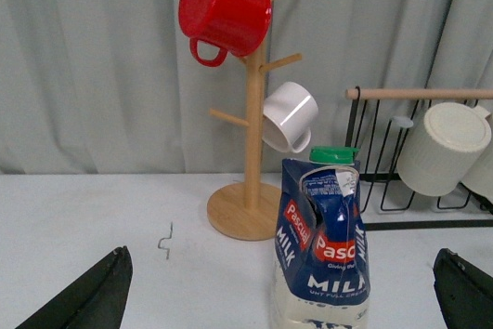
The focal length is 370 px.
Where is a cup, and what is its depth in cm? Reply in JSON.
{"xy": [291, 109], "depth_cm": 45.8}
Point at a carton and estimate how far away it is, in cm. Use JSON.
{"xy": [321, 282], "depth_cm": 24.7}
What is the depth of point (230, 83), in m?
0.505
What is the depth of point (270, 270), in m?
0.439
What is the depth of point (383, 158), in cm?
59.3
